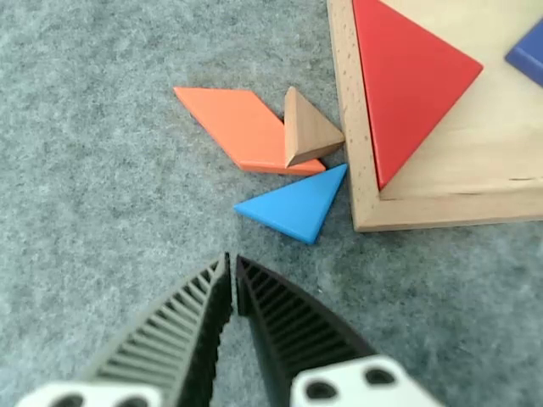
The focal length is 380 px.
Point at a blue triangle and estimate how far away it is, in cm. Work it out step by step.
Location: (294, 209)
Edges: (289, 185), (312, 243)
Size in pixels = sqrt((312 - 289)^2 + (243 - 185)^2) = 62 px
True size ≈ 2.4 cm
Depth = focal length * true size / size in pixels = 380 * 2.4 / 62 = 14.7 cm
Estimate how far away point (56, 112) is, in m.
0.18
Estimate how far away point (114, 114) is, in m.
0.18
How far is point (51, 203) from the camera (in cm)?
16.8
